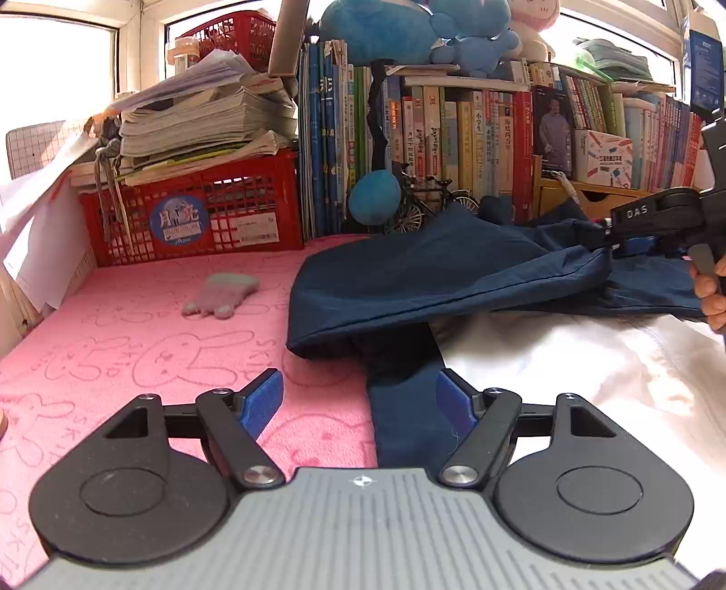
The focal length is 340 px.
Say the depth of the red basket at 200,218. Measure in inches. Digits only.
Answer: 17.3
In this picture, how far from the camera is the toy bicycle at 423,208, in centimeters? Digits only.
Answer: 46.2
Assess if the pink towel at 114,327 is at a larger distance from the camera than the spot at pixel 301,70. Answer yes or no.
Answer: no
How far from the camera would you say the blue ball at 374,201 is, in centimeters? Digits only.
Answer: 42.9
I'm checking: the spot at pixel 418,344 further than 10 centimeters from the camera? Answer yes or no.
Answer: yes
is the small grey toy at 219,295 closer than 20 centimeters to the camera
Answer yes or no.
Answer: no
